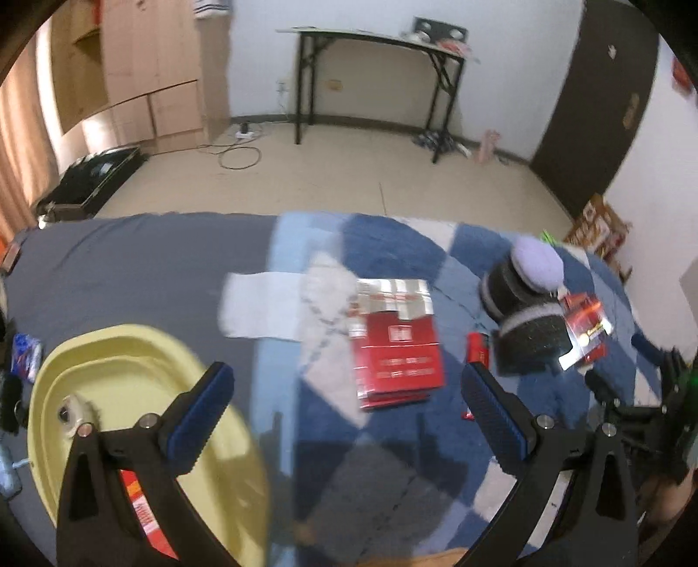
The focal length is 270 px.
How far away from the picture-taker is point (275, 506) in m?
0.152

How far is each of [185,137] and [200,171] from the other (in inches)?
15.42

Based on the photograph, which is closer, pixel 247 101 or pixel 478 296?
pixel 478 296

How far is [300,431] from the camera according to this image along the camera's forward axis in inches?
7.49

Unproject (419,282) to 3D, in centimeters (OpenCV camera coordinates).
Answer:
(6.7, -0.4, 22.7)

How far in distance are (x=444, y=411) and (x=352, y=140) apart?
1727mm

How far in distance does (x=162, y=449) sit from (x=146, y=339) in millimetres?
174

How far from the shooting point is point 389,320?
20.2 cm

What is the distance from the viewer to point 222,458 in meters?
0.149

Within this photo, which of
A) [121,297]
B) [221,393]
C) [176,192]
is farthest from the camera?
[176,192]

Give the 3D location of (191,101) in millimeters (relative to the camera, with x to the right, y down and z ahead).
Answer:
(-897, -1095, 1107)

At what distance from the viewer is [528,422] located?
61 mm

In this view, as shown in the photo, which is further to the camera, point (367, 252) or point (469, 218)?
point (469, 218)

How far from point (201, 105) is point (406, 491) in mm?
1811

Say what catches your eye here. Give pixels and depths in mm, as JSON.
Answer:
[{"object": "power strip", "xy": [246, 135], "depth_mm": 1452}]

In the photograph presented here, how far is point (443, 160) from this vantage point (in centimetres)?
157.9

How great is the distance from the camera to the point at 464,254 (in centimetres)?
30.1

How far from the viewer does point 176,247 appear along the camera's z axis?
0.280 meters
